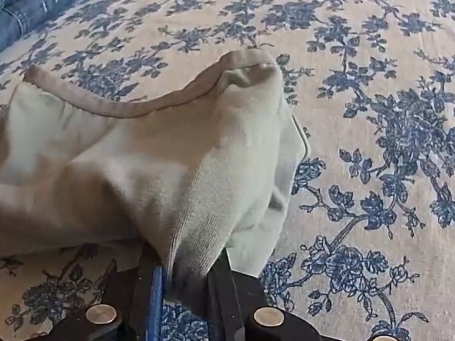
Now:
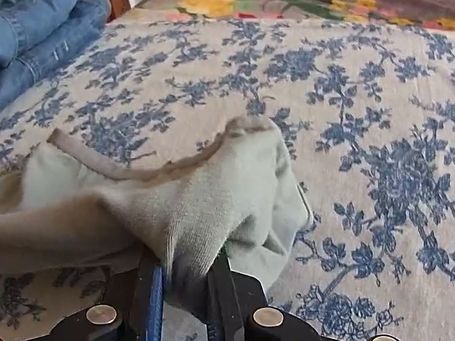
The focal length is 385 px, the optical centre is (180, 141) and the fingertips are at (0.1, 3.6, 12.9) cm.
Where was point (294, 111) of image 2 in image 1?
[294, 58]
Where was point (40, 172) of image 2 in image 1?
[22, 116]
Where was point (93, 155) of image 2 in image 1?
[77, 91]
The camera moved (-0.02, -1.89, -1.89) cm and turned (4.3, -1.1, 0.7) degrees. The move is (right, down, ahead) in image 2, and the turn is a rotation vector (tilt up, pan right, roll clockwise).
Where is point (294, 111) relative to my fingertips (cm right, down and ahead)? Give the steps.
In image 1: (294, 58)
Lens distortion: too large to triangulate
Depth by eye: about 30.0 cm
Right of the camera: about 9.1 cm
Down from the camera: about -2.4 cm
Offset = (right, down, depth) - fingertips = (9.1, -2.4, 30.0) - (0.1, 3.6, 12.9) = (9.0, -6.0, 17.1) cm
Between the fingers? no
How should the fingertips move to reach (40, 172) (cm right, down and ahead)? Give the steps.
In image 1: (22, 116)
Lens distortion: too large to triangulate
Depth by eye: about 24.1 cm
Right of the camera: about -9.3 cm
Down from the camera: about 2.0 cm
Offset = (right, down, depth) - fingertips = (-9.3, 2.0, 24.1) - (0.1, 3.6, 12.9) = (-9.4, -1.6, 11.2) cm
Between the fingers? no
